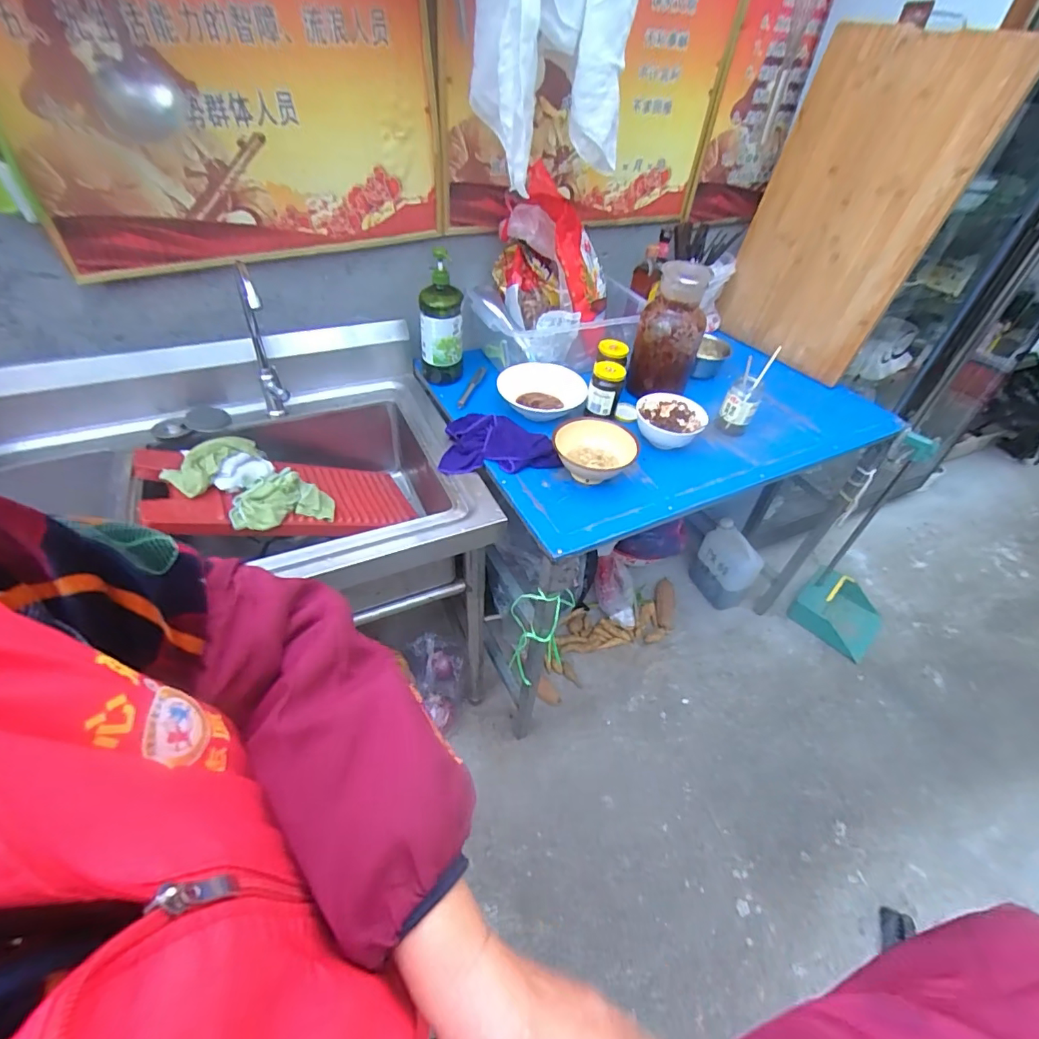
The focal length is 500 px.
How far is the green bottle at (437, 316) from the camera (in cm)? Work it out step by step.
Edge pixels: (441, 248), (440, 385)
Real size ~ 29.7 cm
Size in the image = sqrt((441 - 440)**2 + (385 - 248)**2) = 137 px
Distance = focal length * real size / size in the image = 500 * 29.7 / 137 = 108.4 cm
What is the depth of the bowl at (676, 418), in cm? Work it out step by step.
Edge pixels: (636, 420), (708, 420)
Real size ~ 15.1 cm
Size in the image = 708 - 636 = 72 px
Distance = focal length * real size / size in the image = 500 * 15.1 / 72 = 104.9 cm
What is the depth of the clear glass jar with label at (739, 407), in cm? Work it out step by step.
Edge pixels: (754, 377), (725, 432)
Real size ~ 13.2 cm
Size in the image = sqrt((754 - 725)**2 + (432 - 377)**2) = 62 px
Distance = focal length * real size / size in the image = 500 * 13.2 / 62 = 106.5 cm
